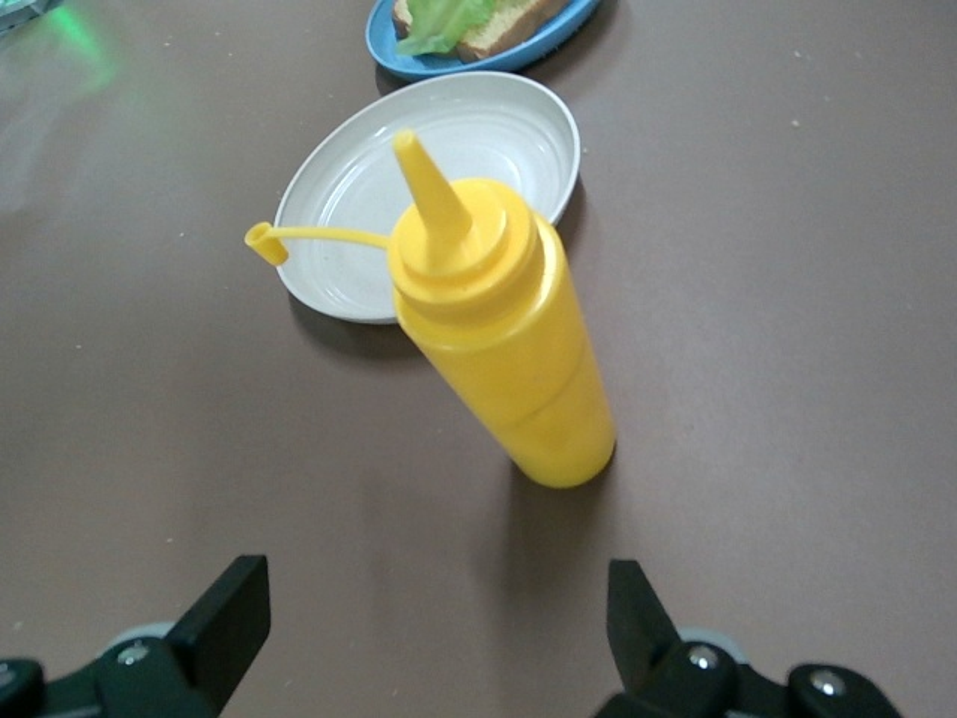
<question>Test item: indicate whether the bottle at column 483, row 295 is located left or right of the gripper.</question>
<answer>That's right.</answer>
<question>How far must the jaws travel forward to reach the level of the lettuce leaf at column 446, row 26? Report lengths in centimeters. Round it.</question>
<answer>29 cm ahead.</answer>
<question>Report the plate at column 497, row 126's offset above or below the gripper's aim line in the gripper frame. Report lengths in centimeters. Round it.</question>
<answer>You'd move 19 cm up.</answer>
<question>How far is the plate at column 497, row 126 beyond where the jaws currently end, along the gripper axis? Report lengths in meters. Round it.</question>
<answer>0.23 m.</answer>
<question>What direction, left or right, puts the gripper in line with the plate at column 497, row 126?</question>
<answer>The answer is right.</answer>
